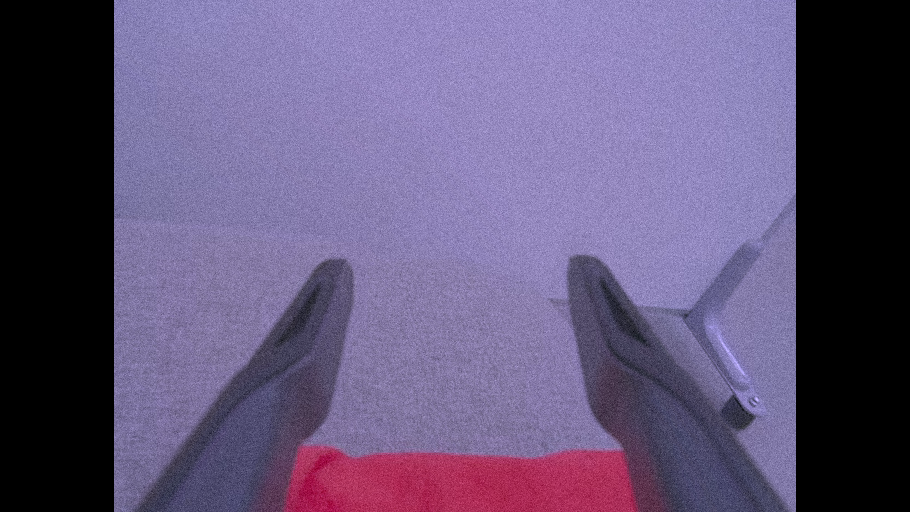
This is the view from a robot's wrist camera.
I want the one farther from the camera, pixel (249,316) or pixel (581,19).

pixel (581,19)

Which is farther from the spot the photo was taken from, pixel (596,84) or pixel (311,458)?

pixel (596,84)

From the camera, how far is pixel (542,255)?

around 78.5 cm

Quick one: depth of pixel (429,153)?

around 64.3 cm

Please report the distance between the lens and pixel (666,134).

around 68.9 cm

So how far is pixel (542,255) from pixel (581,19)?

around 33.0 cm

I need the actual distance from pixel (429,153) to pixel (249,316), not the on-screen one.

around 40.0 cm

